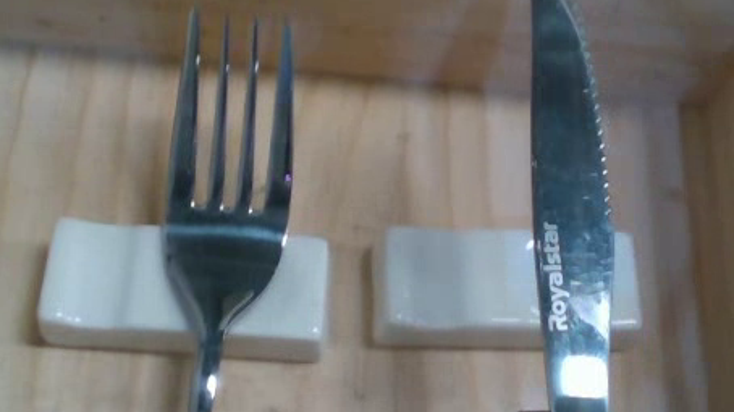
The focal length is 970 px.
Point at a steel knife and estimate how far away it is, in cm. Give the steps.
Pixel: (566, 246)
Edge pixels: (534, 212), (610, 209)
Apparent size = √((610 - 534)² + (212 - 209)²) = 76 px
True size ≈ 1.4 cm
Depth = focal length · true size / apparent size = 970 · 1.4 / 76 = 17.9 cm
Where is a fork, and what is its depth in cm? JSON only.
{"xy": [217, 294], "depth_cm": 25.2}
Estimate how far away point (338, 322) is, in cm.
27.6
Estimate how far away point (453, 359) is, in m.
0.275
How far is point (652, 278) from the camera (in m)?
0.293
